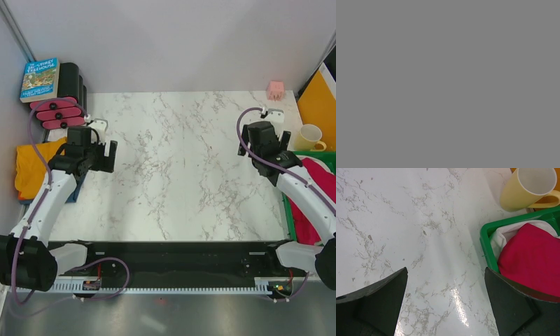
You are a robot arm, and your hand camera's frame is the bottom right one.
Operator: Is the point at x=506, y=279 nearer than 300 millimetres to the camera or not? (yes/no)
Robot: Yes.
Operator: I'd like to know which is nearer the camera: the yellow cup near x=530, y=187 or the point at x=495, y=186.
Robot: Weighing the yellow cup near x=530, y=187 against the point at x=495, y=186 for camera distance, the nearer is the yellow cup near x=530, y=187.
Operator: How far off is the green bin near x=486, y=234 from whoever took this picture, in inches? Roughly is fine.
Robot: Relative to the camera, the green bin near x=486, y=234 sits at a depth of 11 inches.
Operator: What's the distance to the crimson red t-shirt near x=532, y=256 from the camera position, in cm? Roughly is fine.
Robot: Measured from the camera, the crimson red t-shirt near x=532, y=256 is 29 centimetres away.
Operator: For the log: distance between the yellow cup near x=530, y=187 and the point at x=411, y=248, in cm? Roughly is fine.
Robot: The yellow cup near x=530, y=187 and the point at x=411, y=248 sit about 31 centimetres from each other.
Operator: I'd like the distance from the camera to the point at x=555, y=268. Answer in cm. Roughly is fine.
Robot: The point at x=555, y=268 sits 29 centimetres from the camera.
